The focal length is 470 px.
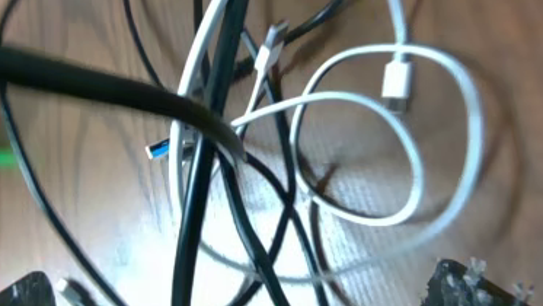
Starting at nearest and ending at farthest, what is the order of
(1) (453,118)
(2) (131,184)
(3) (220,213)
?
(1) (453,118) → (3) (220,213) → (2) (131,184)

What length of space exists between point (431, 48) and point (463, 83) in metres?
0.022

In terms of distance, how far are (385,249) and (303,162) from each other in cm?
5.8

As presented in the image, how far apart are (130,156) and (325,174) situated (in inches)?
5.49

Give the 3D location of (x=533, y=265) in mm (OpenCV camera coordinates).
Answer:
(102, 44, 196)

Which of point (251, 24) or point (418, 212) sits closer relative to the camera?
point (418, 212)

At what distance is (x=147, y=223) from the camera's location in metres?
0.295

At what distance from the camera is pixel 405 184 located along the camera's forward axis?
223mm

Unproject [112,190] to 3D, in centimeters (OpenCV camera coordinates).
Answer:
(-10.8, 2.5, 31.4)

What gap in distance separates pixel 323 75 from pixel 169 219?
12.7 centimetres

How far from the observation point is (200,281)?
27.0cm

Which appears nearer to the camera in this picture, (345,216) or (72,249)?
(345,216)

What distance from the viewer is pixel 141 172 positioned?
0.303m

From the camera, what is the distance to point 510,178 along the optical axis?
0.203 metres

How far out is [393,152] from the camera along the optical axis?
0.744 ft

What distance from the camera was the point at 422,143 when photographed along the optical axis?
22.1cm

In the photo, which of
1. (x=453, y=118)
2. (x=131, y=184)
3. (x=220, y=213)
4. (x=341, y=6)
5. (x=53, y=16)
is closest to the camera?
(x=453, y=118)

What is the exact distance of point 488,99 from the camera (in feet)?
0.689

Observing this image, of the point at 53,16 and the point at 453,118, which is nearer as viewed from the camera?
the point at 453,118

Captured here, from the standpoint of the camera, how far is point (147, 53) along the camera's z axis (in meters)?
0.312

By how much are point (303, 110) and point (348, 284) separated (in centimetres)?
9.0

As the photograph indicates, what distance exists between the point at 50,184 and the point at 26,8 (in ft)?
0.536

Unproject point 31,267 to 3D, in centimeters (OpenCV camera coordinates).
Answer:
(-18.5, 8.8, 34.8)
